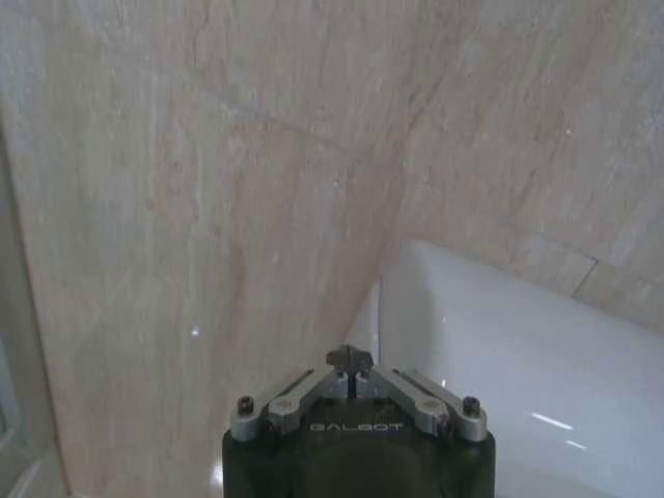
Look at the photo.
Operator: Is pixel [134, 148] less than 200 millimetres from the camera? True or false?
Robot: false
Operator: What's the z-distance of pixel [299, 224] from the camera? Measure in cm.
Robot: 32.9 centimetres
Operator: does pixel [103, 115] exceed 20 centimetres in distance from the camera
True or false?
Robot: true
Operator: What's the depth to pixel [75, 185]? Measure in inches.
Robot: 12.7 inches
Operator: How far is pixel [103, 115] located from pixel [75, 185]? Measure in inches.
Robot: 2.6 inches
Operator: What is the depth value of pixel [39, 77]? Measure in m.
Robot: 0.289 metres
